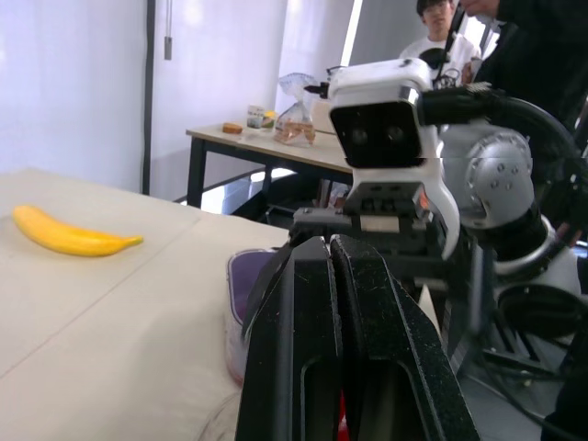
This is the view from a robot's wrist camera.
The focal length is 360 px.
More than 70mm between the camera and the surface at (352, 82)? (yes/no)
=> yes
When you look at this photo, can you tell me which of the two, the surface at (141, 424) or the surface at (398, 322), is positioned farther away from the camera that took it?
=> the surface at (141, 424)
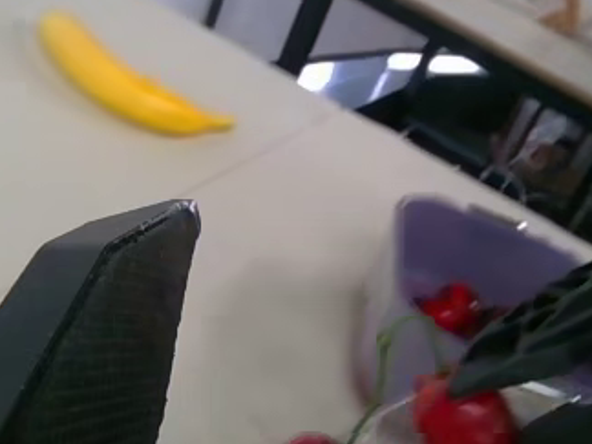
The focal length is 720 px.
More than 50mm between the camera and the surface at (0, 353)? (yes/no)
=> yes
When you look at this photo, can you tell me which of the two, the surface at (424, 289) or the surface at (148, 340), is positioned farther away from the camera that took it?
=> the surface at (424, 289)
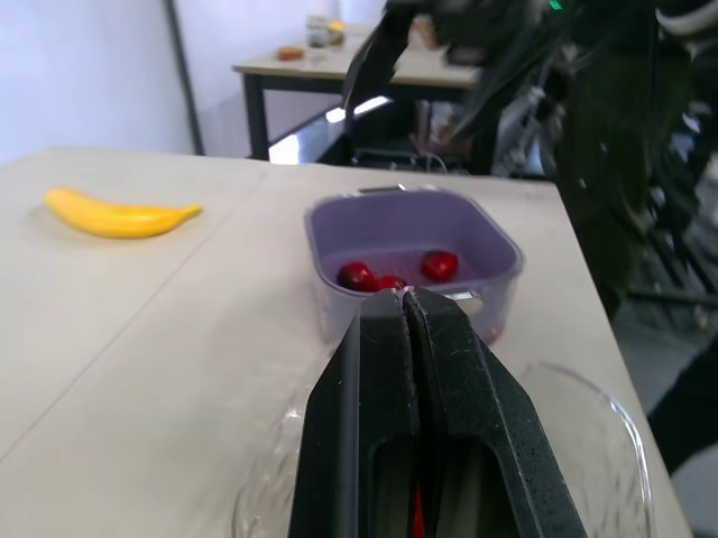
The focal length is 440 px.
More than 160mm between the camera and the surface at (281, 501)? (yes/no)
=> yes
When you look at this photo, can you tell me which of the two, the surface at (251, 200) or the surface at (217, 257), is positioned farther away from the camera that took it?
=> the surface at (251, 200)
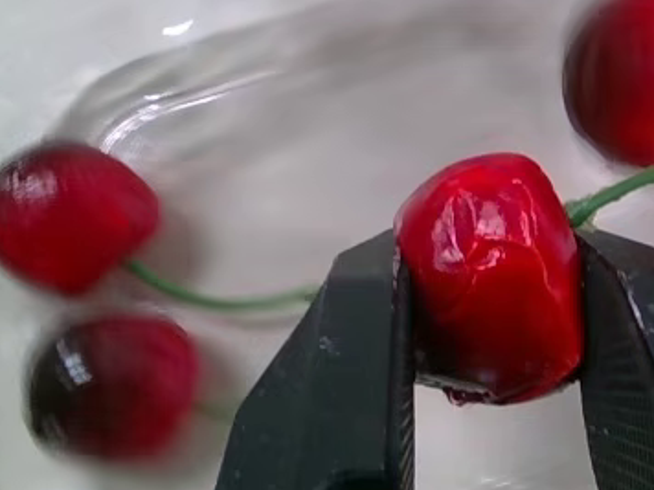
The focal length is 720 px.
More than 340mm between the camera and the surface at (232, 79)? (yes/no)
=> no
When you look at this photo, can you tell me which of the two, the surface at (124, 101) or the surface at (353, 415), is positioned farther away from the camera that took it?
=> the surface at (124, 101)
